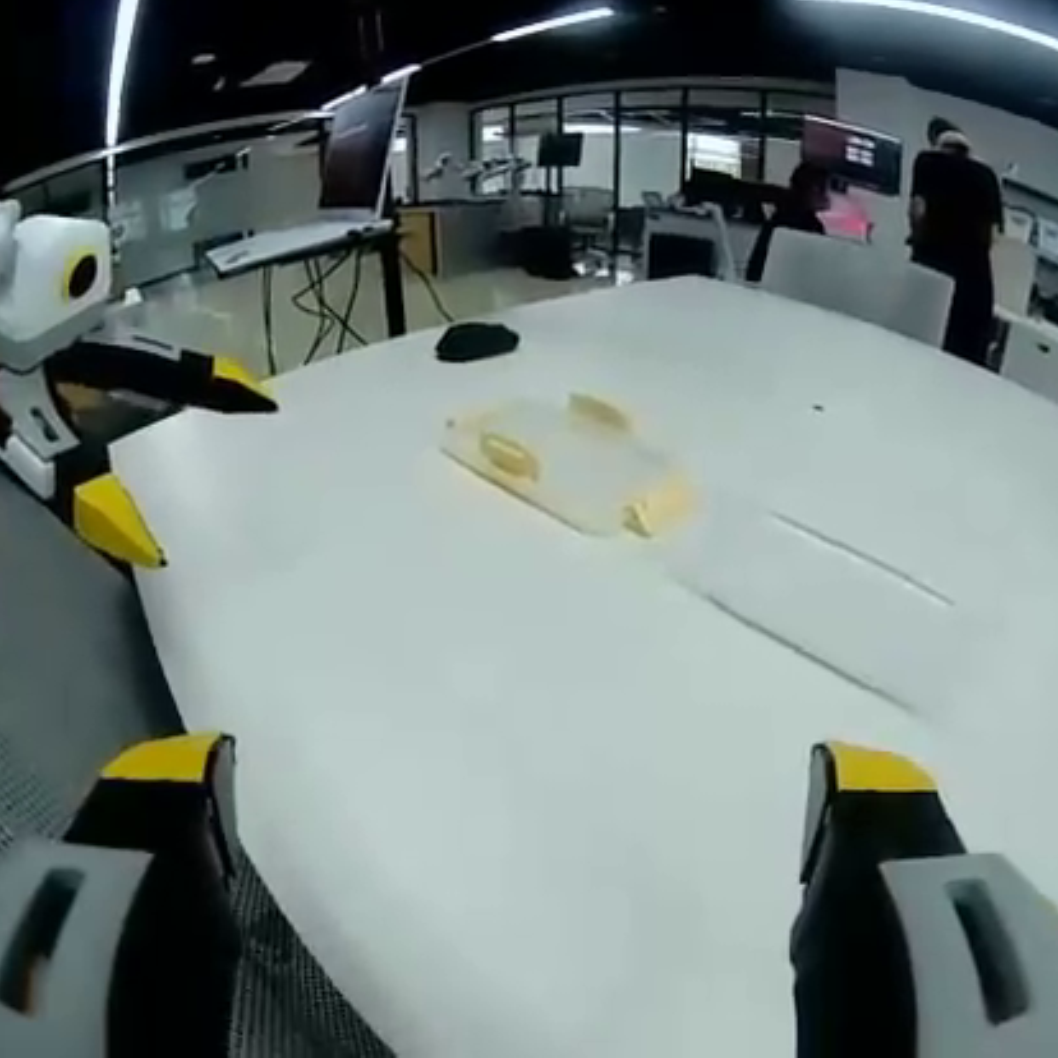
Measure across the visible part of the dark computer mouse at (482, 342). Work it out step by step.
True size ≈ 9.5 cm
Edge pixels: (438, 342), (517, 342)
Size in the image = 517 − 438 = 79 px
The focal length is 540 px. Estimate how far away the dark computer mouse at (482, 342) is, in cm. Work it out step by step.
Depth = focal length × true size / size in the image = 540 × 9.5 / 79 = 64.9 cm
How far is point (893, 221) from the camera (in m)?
2.875
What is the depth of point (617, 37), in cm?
417.1
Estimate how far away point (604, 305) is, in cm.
83.9
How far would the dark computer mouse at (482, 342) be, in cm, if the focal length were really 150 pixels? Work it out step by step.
Depth = focal length × true size / size in the image = 150 × 9.5 / 79 = 18.0 cm
